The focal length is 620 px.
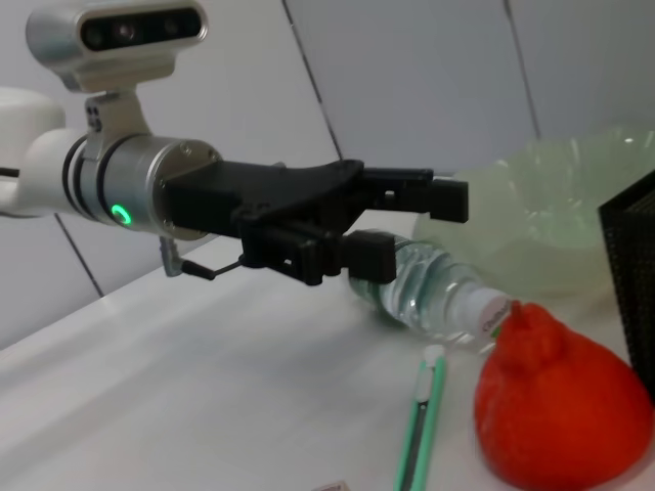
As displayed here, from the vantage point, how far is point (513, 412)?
0.281 m

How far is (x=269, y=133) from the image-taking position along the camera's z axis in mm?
914

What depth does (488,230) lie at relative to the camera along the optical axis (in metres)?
0.538

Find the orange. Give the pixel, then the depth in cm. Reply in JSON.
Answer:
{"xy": [559, 404], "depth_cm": 27.0}

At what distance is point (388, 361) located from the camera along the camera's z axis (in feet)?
1.436

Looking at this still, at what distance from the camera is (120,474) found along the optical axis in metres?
0.433

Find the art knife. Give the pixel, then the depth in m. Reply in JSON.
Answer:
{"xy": [422, 413], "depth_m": 0.368}

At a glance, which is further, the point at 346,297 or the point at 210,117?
the point at 210,117

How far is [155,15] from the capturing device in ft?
1.006

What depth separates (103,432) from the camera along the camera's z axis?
0.495m

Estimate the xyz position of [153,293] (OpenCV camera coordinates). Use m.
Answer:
(-0.224, 0.057, 0.770)

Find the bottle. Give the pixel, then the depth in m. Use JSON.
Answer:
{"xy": [435, 292], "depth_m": 0.417}

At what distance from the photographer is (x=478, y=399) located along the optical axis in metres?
0.313

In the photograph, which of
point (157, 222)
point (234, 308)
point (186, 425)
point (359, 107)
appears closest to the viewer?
point (157, 222)

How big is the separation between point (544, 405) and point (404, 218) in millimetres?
432

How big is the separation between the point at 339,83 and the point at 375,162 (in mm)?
122

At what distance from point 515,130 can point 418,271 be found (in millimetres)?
281

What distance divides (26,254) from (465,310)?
2.043ft

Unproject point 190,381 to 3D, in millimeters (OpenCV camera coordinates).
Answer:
(-120, 112, 519)

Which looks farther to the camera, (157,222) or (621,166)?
(621,166)
